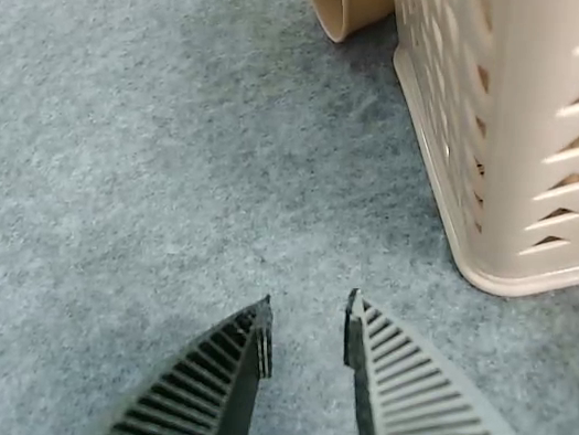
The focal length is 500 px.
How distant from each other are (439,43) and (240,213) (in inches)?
4.49

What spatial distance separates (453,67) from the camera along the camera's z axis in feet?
0.428

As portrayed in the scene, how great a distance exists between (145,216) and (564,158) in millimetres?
181

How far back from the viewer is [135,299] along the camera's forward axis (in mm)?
213

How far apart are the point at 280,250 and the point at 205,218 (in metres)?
0.042

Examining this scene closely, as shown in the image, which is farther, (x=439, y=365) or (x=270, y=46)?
(x=270, y=46)

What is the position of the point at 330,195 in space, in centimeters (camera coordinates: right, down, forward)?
(1.8, -0.9, 21.7)

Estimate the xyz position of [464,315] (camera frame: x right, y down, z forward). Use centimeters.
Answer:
(6.1, 3.4, 17.3)

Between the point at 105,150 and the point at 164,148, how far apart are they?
0.036m

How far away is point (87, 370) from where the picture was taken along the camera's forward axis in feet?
0.657

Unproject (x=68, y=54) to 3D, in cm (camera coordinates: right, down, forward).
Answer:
(-14.4, -10.6, 33.2)

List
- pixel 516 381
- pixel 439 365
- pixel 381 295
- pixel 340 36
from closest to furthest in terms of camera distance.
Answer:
pixel 439 365 → pixel 516 381 → pixel 381 295 → pixel 340 36

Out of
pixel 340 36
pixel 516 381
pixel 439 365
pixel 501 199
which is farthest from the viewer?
pixel 340 36

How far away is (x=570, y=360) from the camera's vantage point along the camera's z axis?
0.156 meters

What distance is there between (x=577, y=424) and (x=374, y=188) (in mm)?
111

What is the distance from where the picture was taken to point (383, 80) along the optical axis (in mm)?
246

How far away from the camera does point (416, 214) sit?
0.201m

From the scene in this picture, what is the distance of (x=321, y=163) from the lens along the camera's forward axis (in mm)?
228

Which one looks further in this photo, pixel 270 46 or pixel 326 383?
pixel 270 46

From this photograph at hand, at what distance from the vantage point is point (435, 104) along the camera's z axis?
6.93 inches

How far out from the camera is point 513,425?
15.1cm

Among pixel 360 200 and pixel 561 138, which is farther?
pixel 360 200

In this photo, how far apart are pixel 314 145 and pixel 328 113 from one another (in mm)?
20
